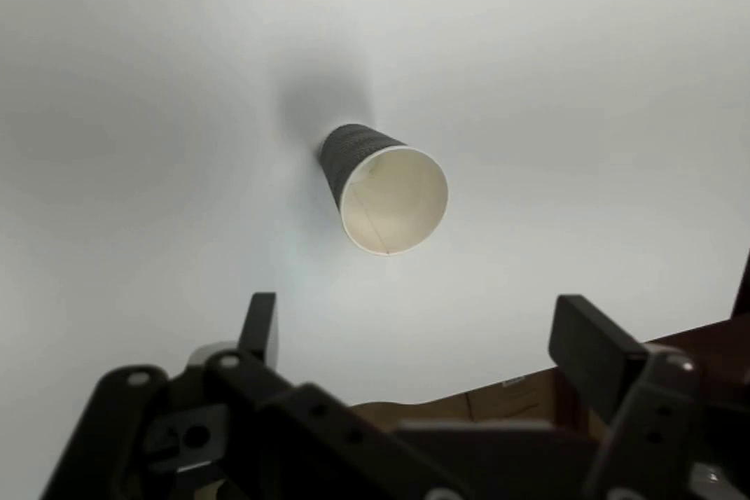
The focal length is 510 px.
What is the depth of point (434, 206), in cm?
41.0
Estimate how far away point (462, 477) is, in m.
0.083
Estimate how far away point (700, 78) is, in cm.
55.4
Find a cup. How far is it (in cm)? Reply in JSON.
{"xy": [385, 176], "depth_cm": 48.4}
